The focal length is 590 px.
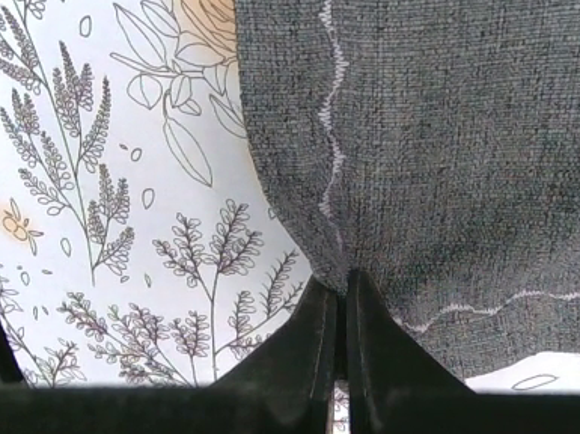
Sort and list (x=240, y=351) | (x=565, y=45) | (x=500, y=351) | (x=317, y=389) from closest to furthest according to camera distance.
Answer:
(x=317, y=389)
(x=565, y=45)
(x=500, y=351)
(x=240, y=351)

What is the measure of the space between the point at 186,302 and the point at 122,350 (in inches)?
1.41

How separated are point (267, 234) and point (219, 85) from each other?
4.3cm

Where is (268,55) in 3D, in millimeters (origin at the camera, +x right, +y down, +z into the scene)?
(-5, -37, 135)

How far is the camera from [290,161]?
0.147 metres

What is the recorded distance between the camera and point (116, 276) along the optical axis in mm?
189

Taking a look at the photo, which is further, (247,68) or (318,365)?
(247,68)

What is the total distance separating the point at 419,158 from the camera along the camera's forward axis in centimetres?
13.7

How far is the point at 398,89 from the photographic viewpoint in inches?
5.15

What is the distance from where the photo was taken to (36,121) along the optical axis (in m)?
0.169

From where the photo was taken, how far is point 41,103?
0.165 m

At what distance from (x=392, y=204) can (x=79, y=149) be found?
3.48 inches

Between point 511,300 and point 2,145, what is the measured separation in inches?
5.83

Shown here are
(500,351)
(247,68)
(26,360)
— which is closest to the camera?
(247,68)

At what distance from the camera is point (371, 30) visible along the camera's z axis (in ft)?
0.416

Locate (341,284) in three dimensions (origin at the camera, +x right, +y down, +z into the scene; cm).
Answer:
(1.2, 1.5, 13.4)

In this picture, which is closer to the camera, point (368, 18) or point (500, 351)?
point (368, 18)

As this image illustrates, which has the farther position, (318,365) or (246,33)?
(246,33)

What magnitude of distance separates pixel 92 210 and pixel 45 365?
75 millimetres

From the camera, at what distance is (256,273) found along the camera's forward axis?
173 mm

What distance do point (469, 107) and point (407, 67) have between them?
1.7 cm

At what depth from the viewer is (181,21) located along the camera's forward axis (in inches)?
5.60

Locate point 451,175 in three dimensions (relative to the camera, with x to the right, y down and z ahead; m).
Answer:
(0.038, -0.010, 0.138)
